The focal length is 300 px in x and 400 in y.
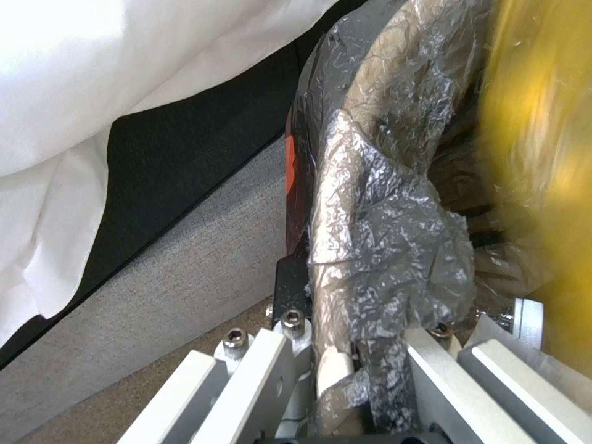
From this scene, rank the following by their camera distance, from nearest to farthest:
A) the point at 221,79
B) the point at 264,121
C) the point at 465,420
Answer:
the point at 465,420 → the point at 221,79 → the point at 264,121

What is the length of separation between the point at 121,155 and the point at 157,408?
15.6 cm

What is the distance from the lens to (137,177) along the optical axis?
20.5 cm

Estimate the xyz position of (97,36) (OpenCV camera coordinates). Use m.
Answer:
(-0.069, -0.048, 0.104)

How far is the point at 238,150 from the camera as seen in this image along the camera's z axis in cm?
24.8

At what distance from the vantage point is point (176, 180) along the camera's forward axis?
0.744ft

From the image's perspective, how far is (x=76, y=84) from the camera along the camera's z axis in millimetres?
106

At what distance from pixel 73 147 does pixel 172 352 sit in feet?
0.895

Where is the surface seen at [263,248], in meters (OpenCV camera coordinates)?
(-0.034, 0.020, 0.302)

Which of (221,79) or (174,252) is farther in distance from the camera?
(174,252)

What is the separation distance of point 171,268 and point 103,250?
5.7cm

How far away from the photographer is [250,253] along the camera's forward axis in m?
0.299

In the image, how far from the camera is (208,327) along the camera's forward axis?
1.176 feet

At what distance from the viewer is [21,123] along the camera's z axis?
3.94 inches

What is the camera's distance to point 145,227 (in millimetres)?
232

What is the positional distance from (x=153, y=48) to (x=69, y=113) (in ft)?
0.118

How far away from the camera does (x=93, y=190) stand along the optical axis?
151 millimetres

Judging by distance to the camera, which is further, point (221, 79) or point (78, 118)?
point (221, 79)

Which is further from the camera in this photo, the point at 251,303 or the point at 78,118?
the point at 251,303

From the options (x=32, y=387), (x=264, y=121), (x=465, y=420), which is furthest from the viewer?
(x=32, y=387)

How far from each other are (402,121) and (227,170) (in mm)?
174

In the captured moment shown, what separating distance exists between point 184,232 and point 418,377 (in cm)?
21.6

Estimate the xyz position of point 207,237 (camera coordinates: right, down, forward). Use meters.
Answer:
(-0.077, 0.010, 0.259)
